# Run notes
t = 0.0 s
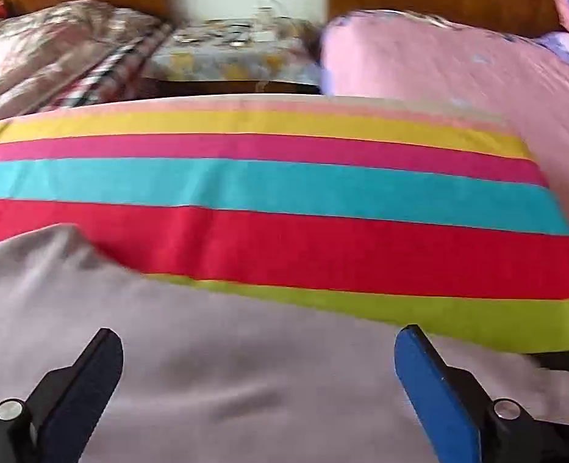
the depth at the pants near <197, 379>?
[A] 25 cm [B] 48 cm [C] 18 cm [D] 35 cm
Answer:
C
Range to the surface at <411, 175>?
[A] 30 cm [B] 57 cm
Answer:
A
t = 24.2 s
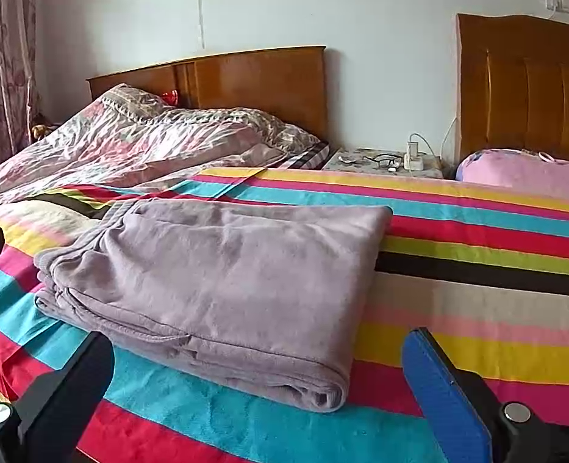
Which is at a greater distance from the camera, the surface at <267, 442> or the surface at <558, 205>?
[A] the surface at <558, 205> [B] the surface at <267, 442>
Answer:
A
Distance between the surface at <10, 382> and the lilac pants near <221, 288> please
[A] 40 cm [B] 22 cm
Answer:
B
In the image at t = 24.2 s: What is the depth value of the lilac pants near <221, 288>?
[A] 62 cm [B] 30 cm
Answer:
B
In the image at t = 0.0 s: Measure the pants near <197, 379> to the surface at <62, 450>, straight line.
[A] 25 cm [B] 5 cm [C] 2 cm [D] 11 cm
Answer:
D
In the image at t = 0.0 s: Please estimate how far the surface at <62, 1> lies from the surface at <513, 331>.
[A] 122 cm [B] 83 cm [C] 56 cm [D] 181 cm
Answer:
D
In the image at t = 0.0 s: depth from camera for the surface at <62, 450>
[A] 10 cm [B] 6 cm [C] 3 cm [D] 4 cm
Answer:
B
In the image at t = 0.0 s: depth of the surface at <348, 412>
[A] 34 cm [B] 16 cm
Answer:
B
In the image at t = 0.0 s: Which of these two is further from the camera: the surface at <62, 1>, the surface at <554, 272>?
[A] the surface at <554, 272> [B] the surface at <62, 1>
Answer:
B
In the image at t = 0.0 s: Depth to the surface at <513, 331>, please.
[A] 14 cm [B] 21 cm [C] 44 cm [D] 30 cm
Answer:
B
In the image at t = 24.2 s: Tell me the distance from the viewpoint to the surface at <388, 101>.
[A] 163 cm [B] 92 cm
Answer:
A
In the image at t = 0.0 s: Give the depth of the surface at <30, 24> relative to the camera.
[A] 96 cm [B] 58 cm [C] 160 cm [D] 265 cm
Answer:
A
